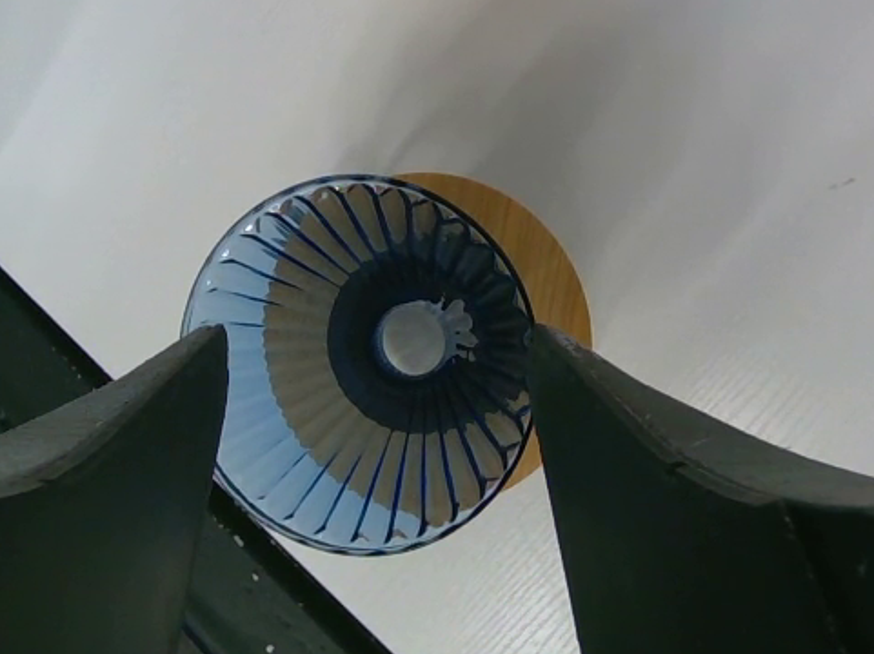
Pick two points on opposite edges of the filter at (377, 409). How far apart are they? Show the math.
True span ~ 9.5 cm
Edge pixels: (325, 178), (408, 547)
Apparent span = sqrt((408 - 325)**2 + (547 - 178)**2) = 378 px
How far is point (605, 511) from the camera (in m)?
0.10
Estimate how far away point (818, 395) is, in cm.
31.1
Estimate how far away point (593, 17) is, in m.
0.34
